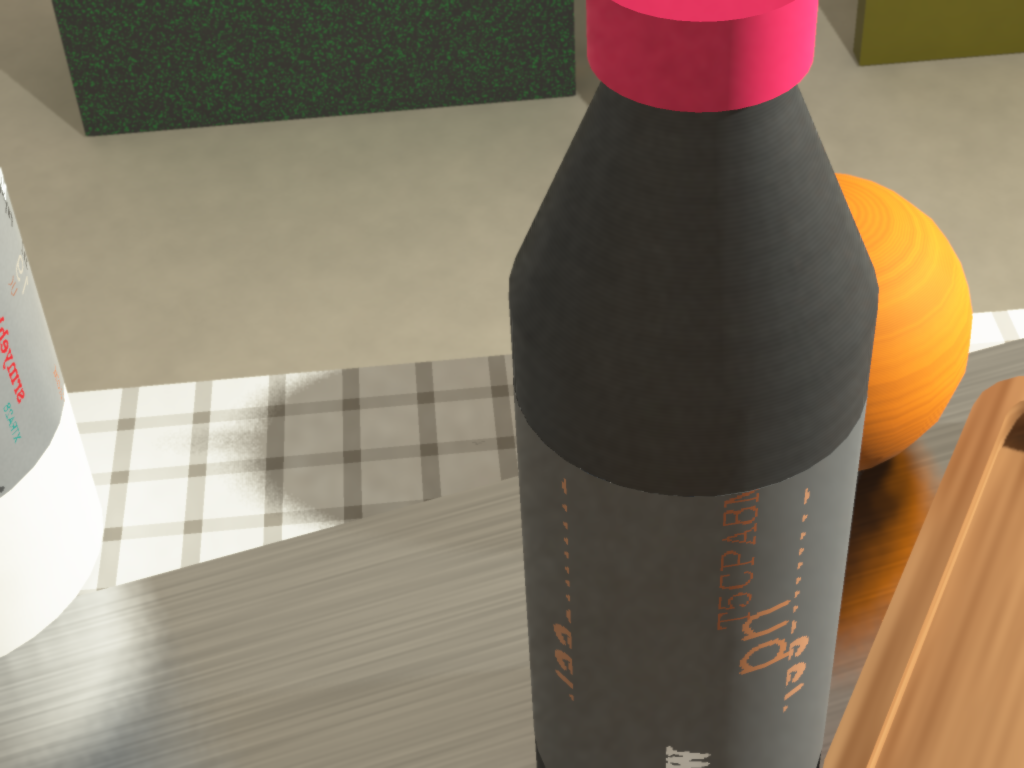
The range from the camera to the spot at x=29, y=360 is 34.0 cm.
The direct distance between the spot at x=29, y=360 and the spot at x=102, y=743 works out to 7.8 cm.
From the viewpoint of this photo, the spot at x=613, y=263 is 23.2 cm away.
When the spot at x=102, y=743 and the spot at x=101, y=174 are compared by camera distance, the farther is the spot at x=101, y=174.
